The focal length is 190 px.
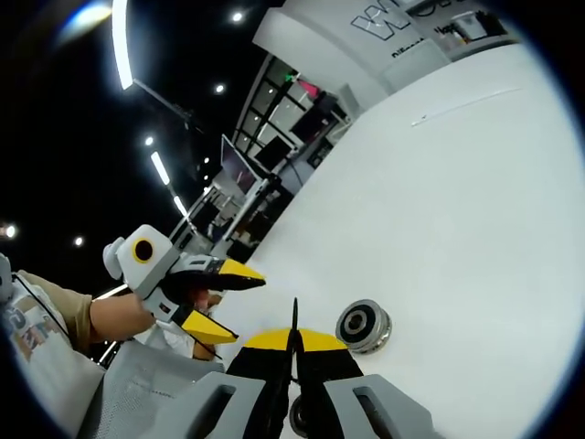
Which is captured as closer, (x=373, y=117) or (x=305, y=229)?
(x=305, y=229)

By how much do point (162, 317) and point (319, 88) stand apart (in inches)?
91.24

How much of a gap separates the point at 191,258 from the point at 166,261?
3.2cm

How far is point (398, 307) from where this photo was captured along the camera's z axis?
0.13m

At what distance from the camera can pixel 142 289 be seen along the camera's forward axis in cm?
15.8

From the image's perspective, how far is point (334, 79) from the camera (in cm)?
151.7

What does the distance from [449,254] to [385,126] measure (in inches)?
18.76

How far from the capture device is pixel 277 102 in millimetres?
2839

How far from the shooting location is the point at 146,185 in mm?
2437

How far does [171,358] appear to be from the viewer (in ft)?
0.75

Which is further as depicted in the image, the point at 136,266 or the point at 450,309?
the point at 136,266

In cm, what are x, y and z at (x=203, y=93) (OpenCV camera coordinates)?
(-131.4, -200.2, 203.4)

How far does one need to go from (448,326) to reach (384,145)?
0.39 metres

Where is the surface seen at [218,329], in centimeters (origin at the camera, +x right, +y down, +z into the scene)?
(-5.8, 7.5, 12.7)

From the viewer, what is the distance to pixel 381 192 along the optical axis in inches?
10.22

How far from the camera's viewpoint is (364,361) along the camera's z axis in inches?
4.61

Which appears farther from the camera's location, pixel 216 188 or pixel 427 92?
pixel 216 188

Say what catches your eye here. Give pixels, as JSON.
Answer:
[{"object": "pinched rubber ring", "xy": [294, 327]}]
